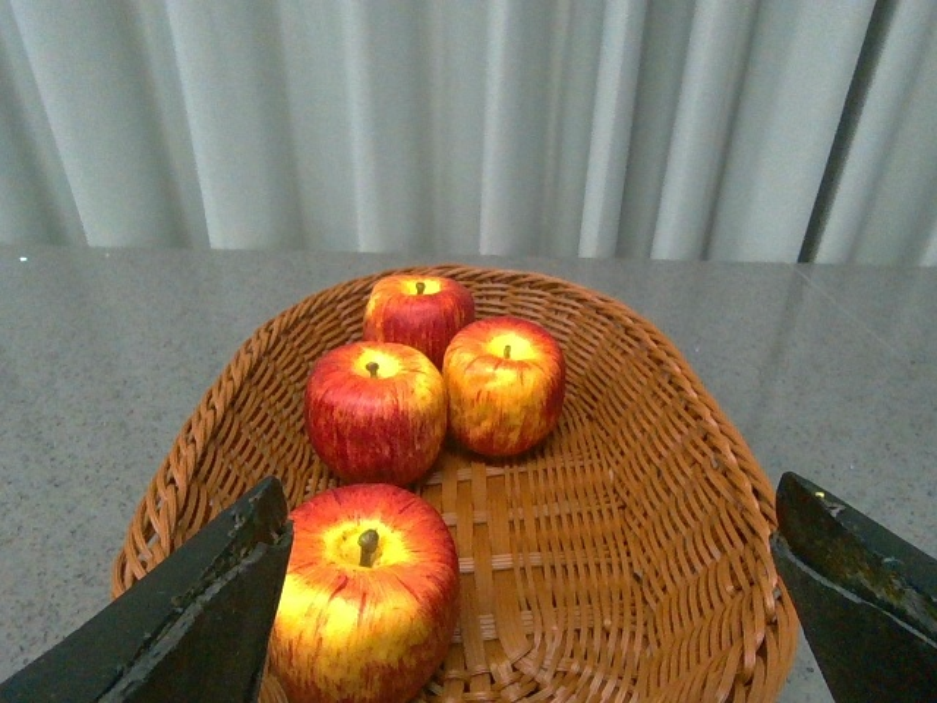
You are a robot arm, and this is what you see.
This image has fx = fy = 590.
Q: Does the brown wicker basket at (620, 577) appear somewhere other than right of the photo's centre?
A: No.
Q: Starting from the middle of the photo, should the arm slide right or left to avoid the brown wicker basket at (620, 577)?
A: Left.
